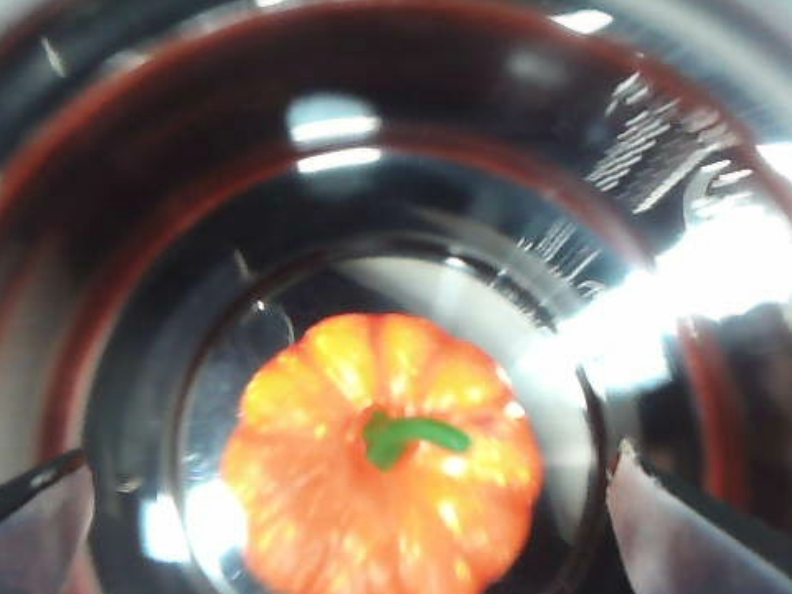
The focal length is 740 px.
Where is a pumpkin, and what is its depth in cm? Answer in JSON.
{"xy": [381, 464], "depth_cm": 16.6}
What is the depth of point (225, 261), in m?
0.220
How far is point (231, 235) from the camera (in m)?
0.218
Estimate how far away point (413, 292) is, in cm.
22.8
